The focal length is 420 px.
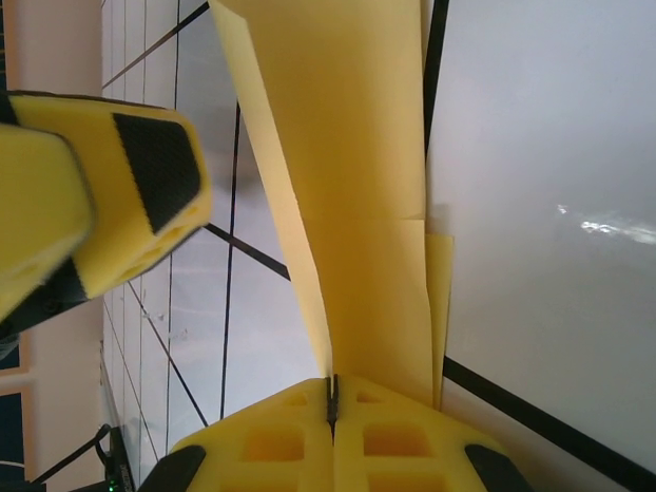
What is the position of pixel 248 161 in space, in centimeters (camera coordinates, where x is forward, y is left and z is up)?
(15.6, 3.0, 3.2)

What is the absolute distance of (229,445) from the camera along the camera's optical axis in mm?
64

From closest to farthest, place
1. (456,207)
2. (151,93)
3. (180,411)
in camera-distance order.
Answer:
1. (456,207)
2. (180,411)
3. (151,93)

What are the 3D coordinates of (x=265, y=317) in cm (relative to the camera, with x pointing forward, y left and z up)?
(14.8, 2.2, -2.5)

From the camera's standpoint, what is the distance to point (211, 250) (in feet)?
0.64

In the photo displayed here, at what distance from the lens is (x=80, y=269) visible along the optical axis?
10.8cm

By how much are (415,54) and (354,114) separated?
0.02 meters

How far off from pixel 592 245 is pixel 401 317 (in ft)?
0.12

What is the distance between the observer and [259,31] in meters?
0.09

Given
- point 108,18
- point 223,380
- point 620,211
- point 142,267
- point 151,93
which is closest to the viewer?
point 620,211

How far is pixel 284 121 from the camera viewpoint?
97 millimetres

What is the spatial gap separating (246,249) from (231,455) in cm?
10.5

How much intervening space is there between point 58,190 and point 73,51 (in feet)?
2.11

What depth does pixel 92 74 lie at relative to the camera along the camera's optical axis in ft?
1.90

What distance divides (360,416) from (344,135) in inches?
2.26

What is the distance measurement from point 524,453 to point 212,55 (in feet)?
0.61

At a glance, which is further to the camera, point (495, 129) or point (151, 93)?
point (151, 93)

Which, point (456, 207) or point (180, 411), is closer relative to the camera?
point (456, 207)

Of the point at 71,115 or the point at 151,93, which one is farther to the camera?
the point at 151,93

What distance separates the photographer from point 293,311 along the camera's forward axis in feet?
0.43

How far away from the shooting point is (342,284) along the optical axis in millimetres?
96

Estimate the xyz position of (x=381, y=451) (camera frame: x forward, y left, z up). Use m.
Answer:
(0.071, -0.009, -0.035)

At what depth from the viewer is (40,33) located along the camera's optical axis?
21.37 inches
